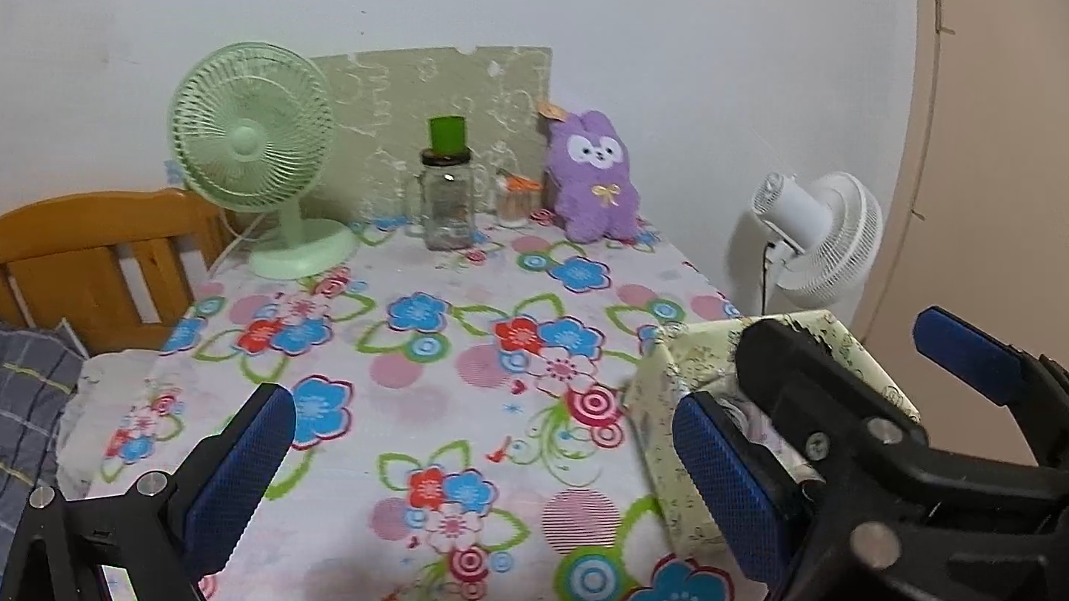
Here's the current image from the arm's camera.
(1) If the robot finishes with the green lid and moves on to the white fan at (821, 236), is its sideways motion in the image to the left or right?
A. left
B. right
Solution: B
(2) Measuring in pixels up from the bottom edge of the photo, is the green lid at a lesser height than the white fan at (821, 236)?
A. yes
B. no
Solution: B
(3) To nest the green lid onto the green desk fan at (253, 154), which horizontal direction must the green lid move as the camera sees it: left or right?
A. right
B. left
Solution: B
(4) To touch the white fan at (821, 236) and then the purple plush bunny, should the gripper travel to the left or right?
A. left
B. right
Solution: A
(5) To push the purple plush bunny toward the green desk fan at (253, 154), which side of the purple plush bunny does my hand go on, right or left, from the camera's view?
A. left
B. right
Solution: B
